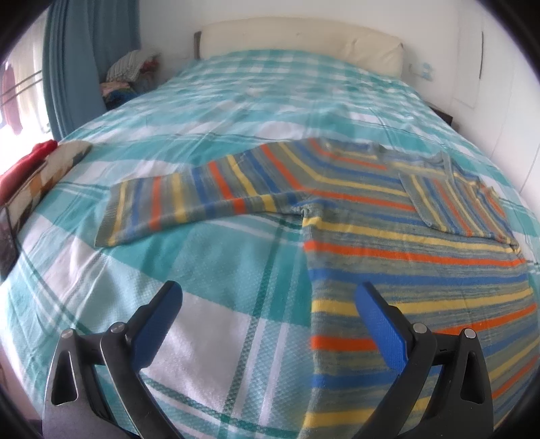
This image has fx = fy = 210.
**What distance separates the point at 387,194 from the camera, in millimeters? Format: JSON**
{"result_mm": 218}

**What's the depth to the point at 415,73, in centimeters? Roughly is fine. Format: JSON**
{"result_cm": 108}

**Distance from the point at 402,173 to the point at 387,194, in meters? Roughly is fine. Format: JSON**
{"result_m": 0.07}

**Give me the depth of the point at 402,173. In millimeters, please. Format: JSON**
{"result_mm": 251}

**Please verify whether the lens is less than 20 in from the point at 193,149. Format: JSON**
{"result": true}

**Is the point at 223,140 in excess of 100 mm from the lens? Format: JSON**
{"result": true}

